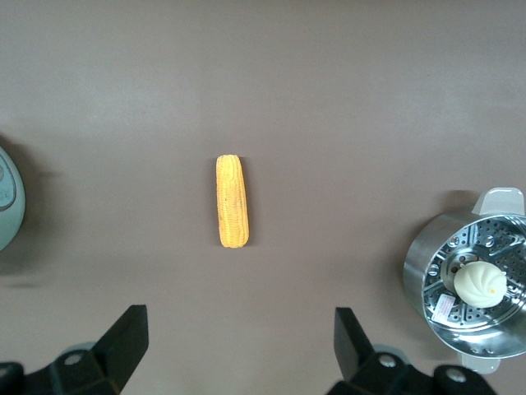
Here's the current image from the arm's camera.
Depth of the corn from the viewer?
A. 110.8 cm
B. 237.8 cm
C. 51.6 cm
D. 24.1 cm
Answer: C
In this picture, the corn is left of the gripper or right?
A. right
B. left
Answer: B
